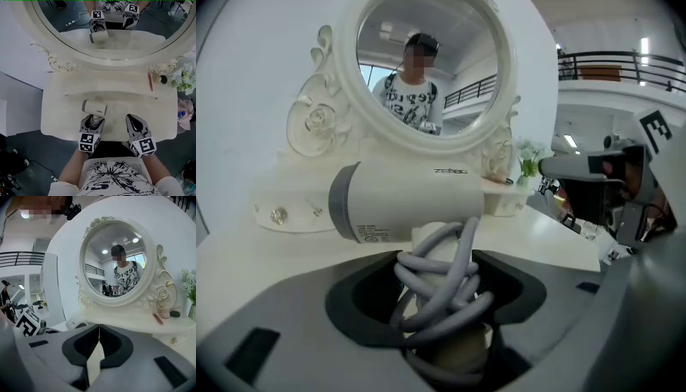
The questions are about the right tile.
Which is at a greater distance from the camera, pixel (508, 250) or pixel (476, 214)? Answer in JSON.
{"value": "pixel (508, 250)"}
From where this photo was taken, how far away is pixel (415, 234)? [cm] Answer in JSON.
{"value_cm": 8.8}
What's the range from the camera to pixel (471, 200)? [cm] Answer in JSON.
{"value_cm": 9.6}
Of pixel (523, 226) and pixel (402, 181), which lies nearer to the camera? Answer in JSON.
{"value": "pixel (402, 181)"}
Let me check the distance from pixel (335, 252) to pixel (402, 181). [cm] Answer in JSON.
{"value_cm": 17.2}
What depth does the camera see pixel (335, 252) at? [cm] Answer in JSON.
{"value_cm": 15.1}
